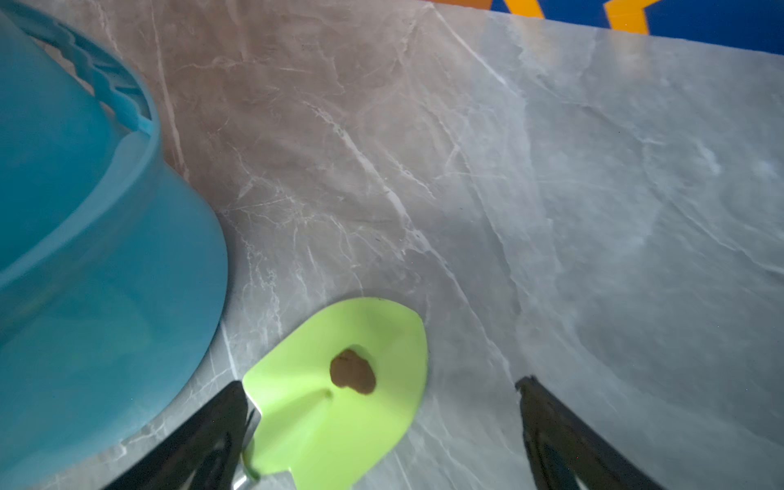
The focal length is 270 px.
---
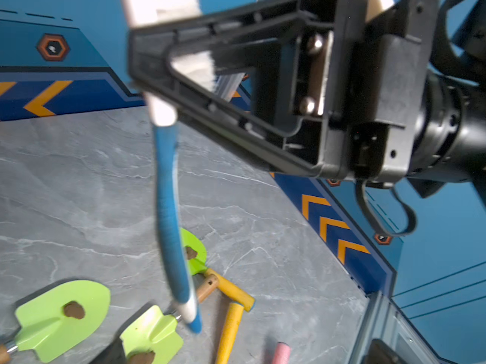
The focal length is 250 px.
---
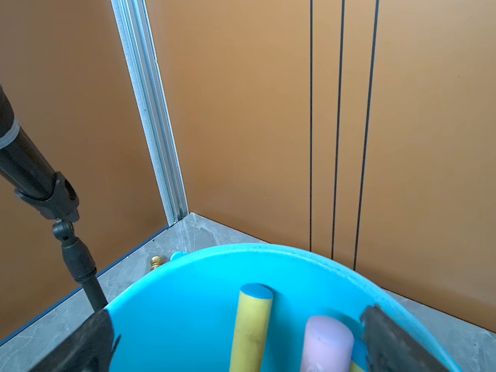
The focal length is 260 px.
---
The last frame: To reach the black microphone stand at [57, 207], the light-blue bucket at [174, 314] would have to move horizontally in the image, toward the left.
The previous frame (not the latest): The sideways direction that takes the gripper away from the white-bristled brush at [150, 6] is right.
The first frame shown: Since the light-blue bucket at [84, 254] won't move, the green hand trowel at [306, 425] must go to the left in the image to meet it.
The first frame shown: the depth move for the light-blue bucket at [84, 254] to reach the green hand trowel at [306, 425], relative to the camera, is farther
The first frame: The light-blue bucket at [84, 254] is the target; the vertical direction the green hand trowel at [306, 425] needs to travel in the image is up.
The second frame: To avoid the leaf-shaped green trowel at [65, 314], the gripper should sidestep right.
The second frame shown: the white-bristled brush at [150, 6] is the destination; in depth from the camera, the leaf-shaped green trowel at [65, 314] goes closer
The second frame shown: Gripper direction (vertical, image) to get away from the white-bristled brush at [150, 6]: down.
